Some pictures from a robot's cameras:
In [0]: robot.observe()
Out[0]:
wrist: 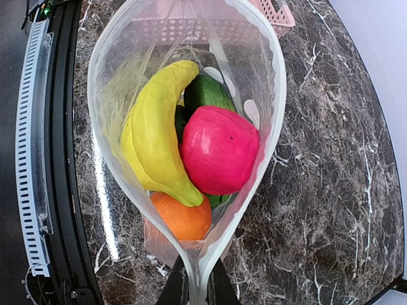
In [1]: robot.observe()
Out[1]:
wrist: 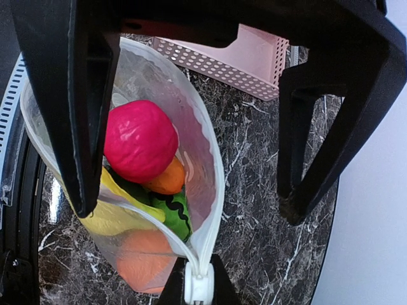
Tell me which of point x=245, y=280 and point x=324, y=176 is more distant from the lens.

point x=245, y=280

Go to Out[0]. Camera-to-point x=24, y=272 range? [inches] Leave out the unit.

10.2

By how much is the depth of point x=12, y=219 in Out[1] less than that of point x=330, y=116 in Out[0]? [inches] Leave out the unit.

4.4

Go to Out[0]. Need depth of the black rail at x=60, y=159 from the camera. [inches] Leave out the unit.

12.2

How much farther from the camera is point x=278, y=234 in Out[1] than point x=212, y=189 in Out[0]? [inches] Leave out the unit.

11.5

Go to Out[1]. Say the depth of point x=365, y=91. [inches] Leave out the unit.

2.0

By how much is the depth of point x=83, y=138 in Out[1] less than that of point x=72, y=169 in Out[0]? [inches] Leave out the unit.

10.1

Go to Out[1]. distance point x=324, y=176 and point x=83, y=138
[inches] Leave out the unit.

3.0

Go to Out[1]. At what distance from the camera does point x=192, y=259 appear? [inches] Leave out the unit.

2.7

